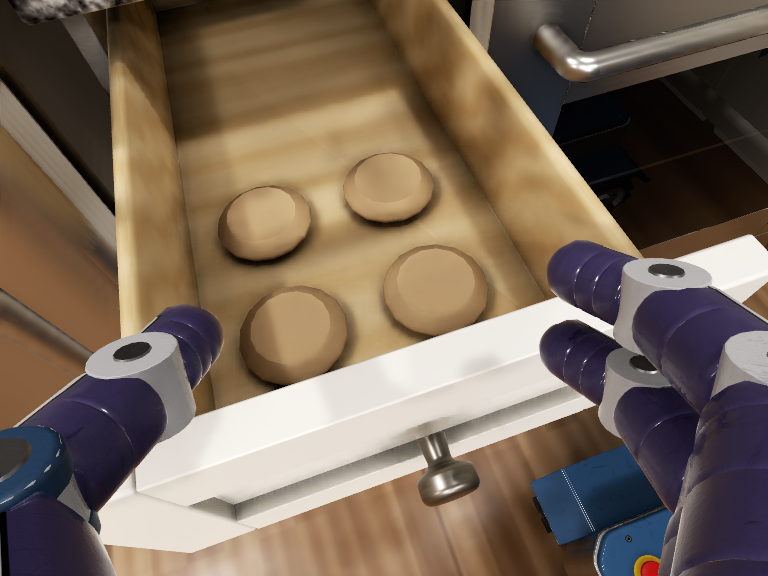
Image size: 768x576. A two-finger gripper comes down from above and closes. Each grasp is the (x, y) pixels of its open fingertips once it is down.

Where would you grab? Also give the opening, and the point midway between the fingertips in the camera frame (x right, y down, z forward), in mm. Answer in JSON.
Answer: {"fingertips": [[283, 273], [285, 186]], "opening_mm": 85, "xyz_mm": [-76, -46, 367]}

